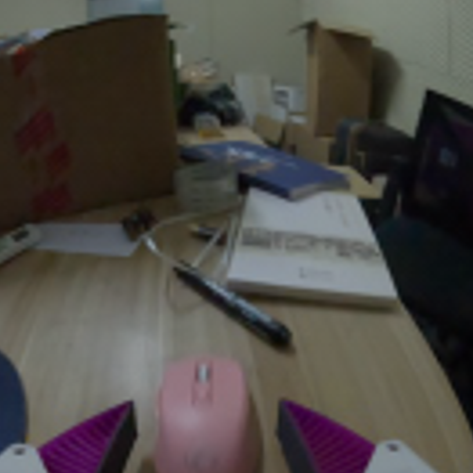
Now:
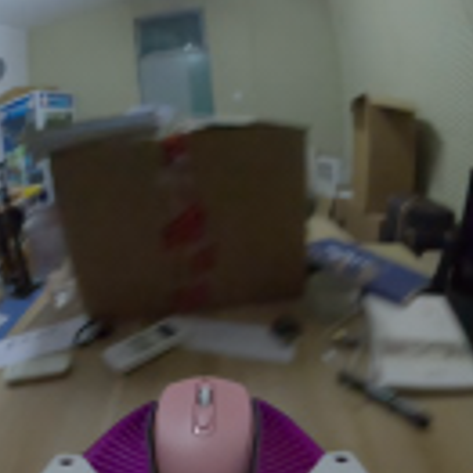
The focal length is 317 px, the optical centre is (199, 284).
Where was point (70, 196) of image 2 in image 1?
out of view
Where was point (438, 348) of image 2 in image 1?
[327, 246]
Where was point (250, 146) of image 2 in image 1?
[98, 41]
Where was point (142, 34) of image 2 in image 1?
out of view
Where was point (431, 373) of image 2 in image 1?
[306, 273]
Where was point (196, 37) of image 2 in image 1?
out of view
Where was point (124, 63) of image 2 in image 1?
[75, 4]
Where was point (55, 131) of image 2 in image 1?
out of view
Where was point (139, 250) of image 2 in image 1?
out of view
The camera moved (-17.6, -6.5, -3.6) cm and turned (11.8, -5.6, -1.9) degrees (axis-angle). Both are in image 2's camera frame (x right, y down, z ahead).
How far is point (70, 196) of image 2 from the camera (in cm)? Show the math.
In image 1: out of view, so can't triangulate
Depth by eye ~ 45.2 cm
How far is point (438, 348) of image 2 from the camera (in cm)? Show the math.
In image 1: (327, 246)
Lens distortion: too large to triangulate
Depth by eye ~ 36.2 cm
